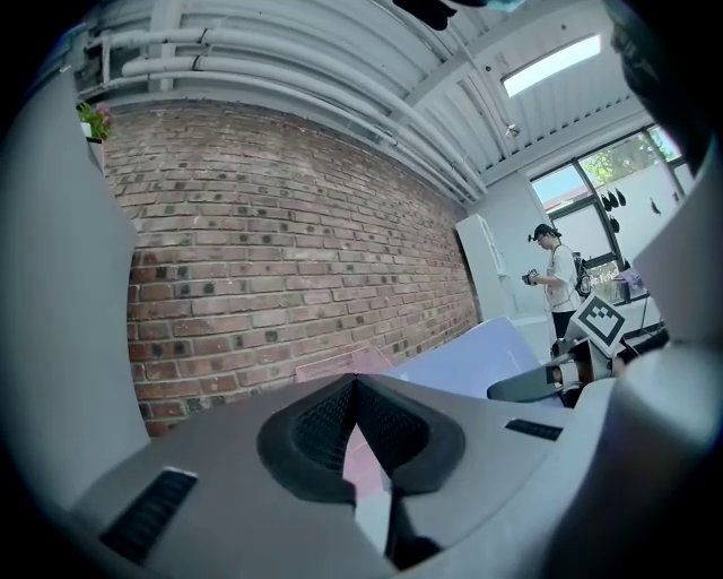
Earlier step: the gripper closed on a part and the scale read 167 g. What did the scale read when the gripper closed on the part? 167 g
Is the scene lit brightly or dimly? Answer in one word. Brightly
Could you check which is nearer to the camera, the point at (427,357) or the point at (237,239)? Return JSON. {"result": "point at (427,357)"}
Is the point at (307,284) in front of the spot seen at (476,357), as seen from the camera? Return JSON. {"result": false}
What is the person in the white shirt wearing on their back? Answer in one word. Backpack
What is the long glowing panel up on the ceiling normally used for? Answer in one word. Lighting
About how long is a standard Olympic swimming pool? A standard Olympic swimming pool is 50 metres long.
Measure the spot seen at (476,357) to the point at (237,239), straight line. (in m) Return JSON. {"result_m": 0.716}
